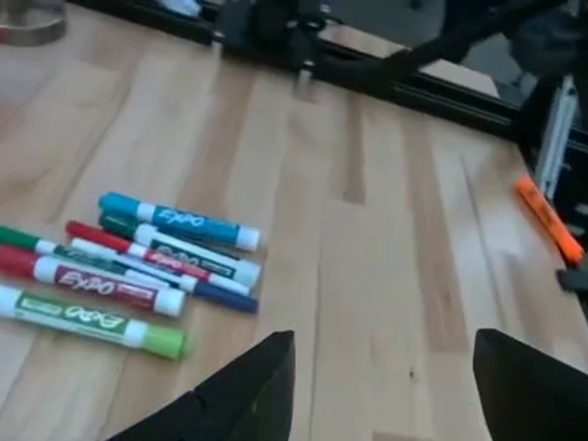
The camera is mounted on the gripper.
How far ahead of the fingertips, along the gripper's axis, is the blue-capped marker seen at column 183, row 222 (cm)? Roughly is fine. Approximately 26 centimeters.
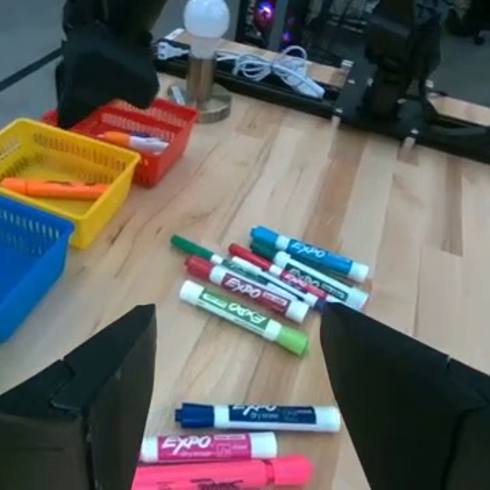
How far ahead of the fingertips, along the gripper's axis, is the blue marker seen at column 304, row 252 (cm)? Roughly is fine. Approximately 32 centimeters.
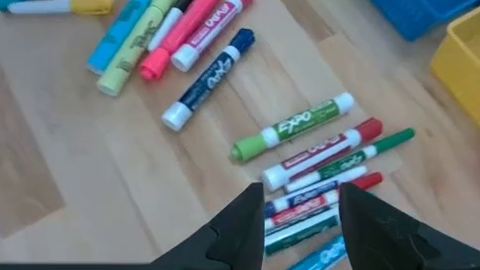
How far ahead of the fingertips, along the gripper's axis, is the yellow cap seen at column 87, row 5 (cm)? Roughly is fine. Approximately 22 centimeters.
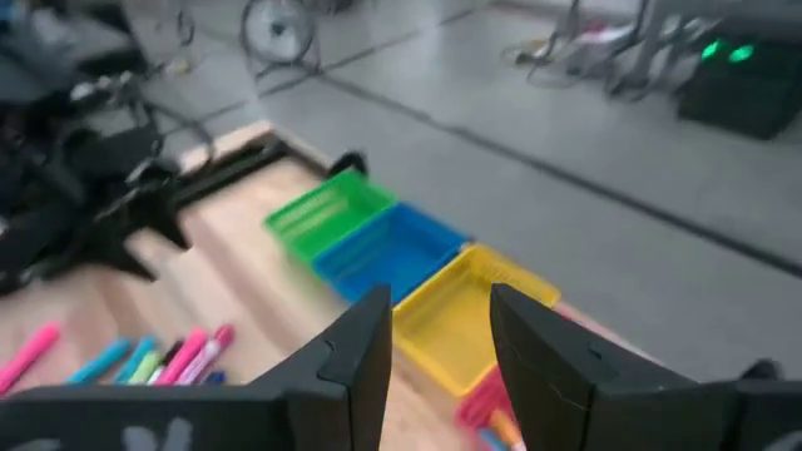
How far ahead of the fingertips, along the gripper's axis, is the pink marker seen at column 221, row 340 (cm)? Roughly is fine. Approximately 29 centimeters.
